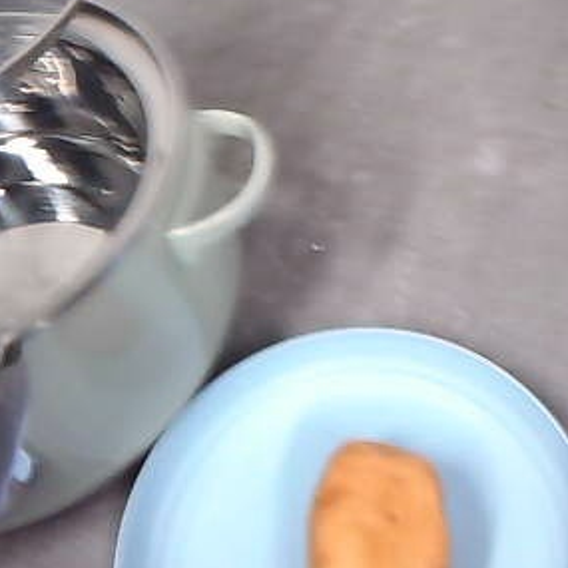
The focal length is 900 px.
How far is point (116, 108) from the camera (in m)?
0.446
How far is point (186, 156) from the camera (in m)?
0.375
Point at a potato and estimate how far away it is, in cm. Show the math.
Pixel: (379, 531)
Endpoints: (309, 543), (448, 553)
Apparent span = sqrt((448 - 309)**2 + (553 - 543)**2) = 139 px
Real span ~ 5.3 cm
Distance = focal length * real span / apparent span = 900 * 5.3 / 139 = 34.3 cm
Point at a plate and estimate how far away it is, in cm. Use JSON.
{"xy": [475, 453], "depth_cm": 40.6}
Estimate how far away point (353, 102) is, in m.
0.565
